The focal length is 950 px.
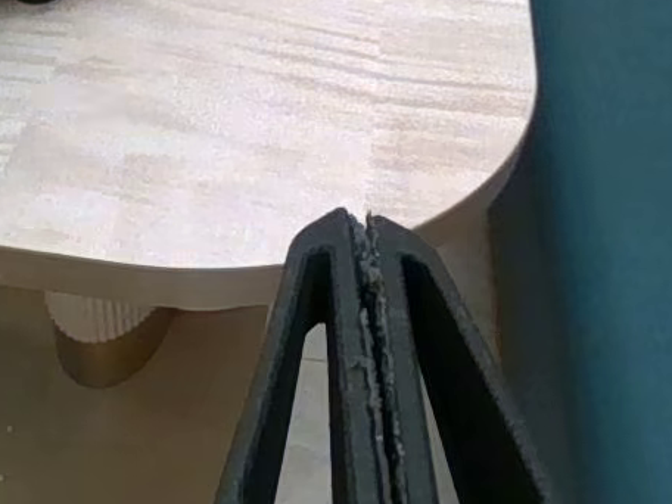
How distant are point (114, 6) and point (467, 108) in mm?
160

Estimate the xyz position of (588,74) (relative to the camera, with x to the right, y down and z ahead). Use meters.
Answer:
(0.248, -0.175, 0.965)

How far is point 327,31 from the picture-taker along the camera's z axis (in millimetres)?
420

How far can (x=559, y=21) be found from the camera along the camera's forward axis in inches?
40.40

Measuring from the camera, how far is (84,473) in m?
1.064

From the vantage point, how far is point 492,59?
0.420 meters

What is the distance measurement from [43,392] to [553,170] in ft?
2.141

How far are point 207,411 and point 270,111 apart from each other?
32.06 inches

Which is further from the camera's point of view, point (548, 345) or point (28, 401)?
point (28, 401)

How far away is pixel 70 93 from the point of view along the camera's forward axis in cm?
37.1

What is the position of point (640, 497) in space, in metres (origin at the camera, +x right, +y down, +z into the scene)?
(0.202, 0.165, 0.642)

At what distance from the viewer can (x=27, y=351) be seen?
1.170m

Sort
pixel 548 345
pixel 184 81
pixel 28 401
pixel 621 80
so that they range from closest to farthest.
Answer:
pixel 184 81
pixel 548 345
pixel 621 80
pixel 28 401

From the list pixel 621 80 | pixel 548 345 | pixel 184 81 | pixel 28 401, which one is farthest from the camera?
pixel 28 401

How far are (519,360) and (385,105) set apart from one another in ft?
1.825

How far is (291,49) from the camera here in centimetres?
40.8

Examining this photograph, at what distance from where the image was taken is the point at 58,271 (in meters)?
0.314

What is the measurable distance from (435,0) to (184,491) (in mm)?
763

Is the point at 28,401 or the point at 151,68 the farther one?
the point at 28,401

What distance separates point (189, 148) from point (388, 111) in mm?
83

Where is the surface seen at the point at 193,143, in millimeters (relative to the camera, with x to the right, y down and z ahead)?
(-54, -41, 357)

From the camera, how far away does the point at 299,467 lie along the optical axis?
114.6cm
